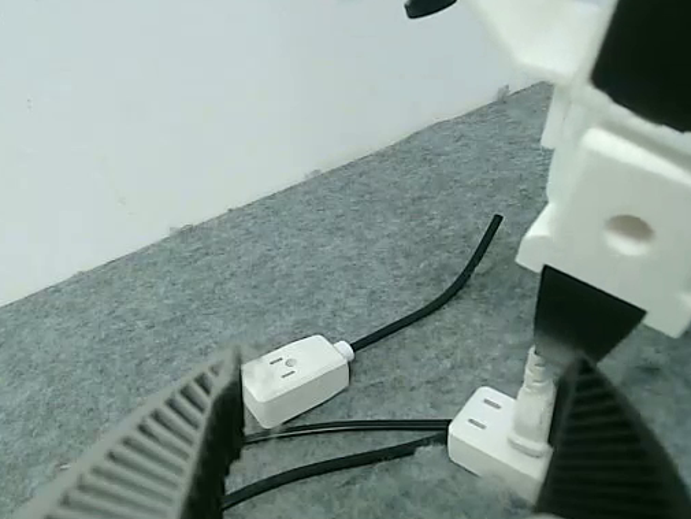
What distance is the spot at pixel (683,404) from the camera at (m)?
~0.257 metres

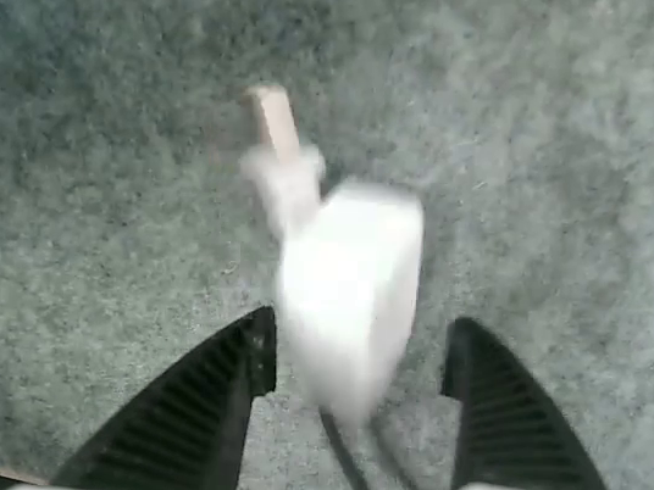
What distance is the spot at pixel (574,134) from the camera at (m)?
~0.149 metres

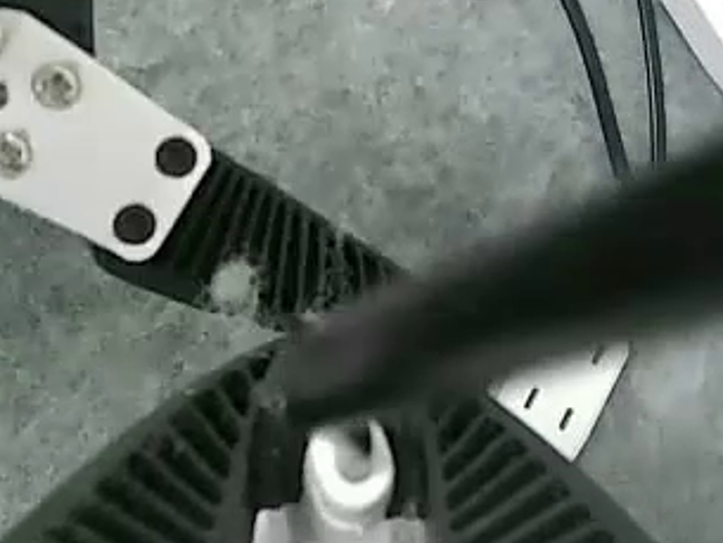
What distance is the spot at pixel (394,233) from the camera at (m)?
~0.326 metres

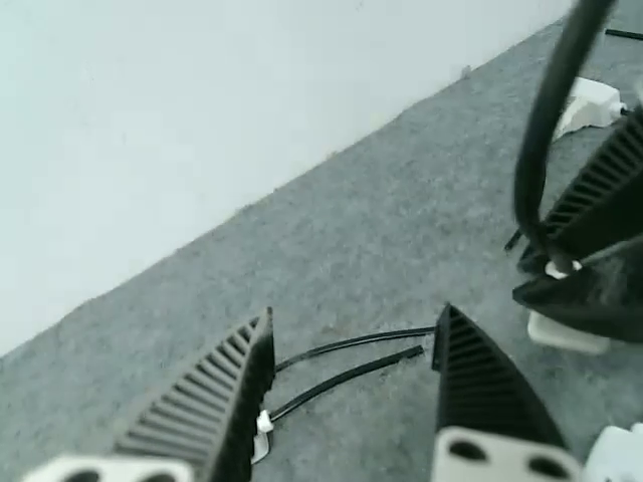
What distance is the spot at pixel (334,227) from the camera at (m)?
~0.407 metres

